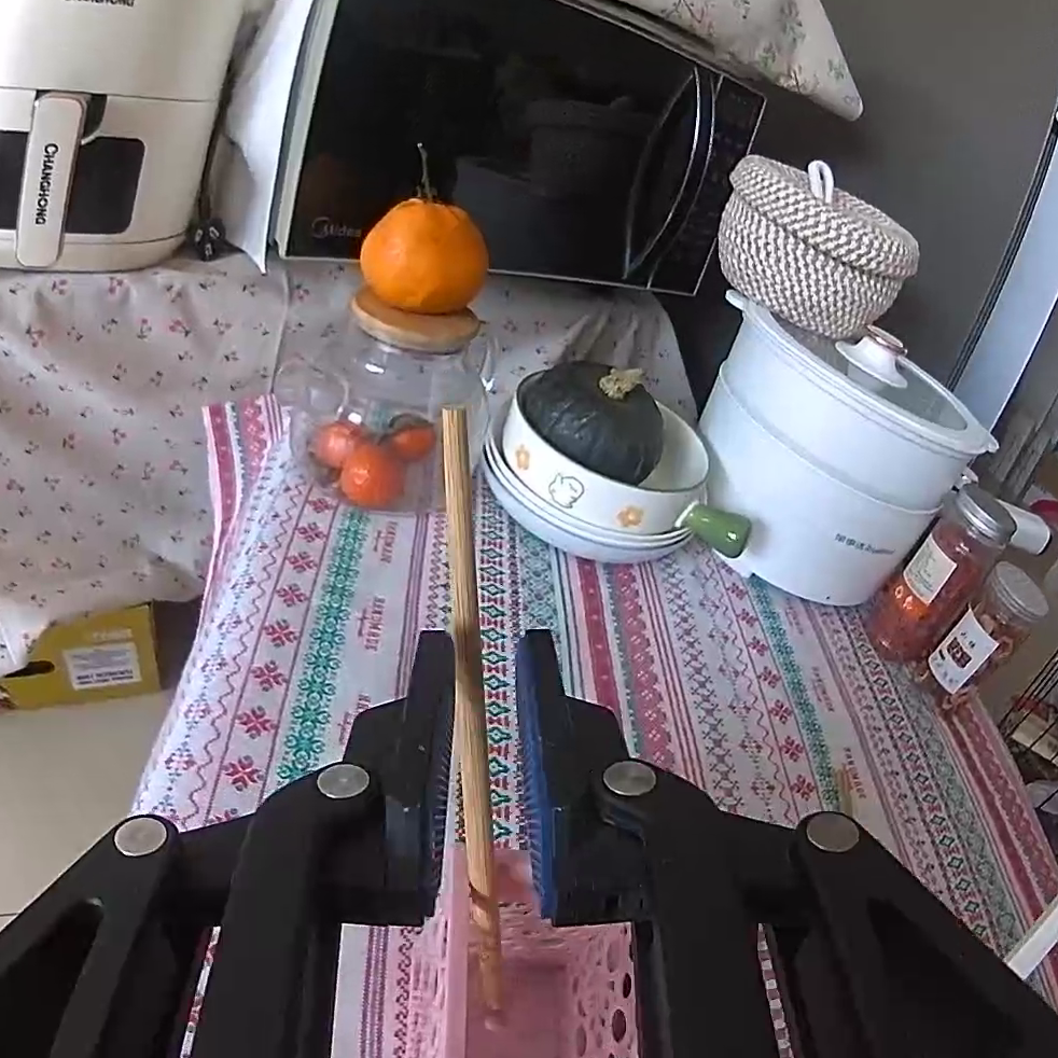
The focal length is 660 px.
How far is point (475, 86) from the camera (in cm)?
43.9
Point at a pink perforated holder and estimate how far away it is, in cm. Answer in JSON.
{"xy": [569, 1027], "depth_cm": 19.8}
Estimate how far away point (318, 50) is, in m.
0.367
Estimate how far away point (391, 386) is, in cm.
41.9
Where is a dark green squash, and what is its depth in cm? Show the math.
Location: (599, 414)
Edge pixels: (520, 405), (663, 432)
Size in the image = sqrt((663 - 520)^2 + (432 - 405)^2) = 146 px
True size: about 10.2 cm
Distance from the camera = focal length * true size / size in the image = 660 * 10.2 / 146 = 46.1 cm
